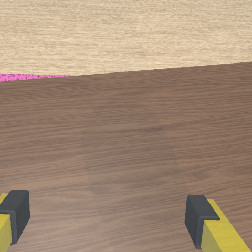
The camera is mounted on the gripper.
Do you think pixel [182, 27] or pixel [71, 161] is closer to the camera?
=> Pixel [71, 161].
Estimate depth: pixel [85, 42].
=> ~1.31 meters.
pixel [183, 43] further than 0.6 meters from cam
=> Yes.
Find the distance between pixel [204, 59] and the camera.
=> ~1.33 meters.
